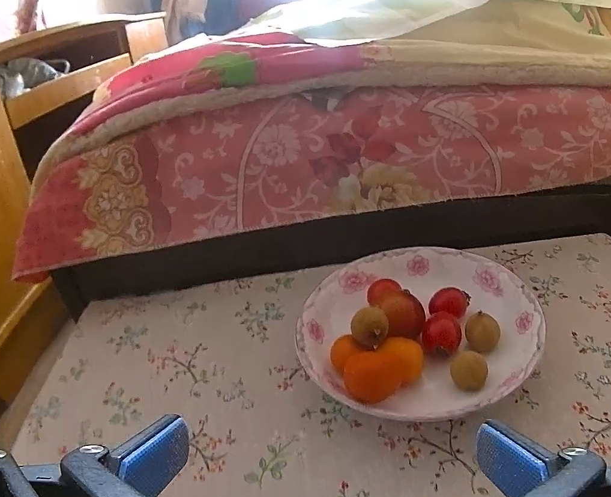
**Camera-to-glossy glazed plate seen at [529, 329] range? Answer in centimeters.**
28.8 centimeters.

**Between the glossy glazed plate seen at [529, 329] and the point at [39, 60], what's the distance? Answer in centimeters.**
112.6 centimeters.

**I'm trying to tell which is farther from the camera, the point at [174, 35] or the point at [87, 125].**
The point at [174, 35].

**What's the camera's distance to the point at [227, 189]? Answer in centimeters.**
42.5 centimeters.

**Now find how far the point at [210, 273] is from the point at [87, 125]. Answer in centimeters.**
20.9 centimeters.

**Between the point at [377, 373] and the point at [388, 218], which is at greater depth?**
The point at [388, 218].

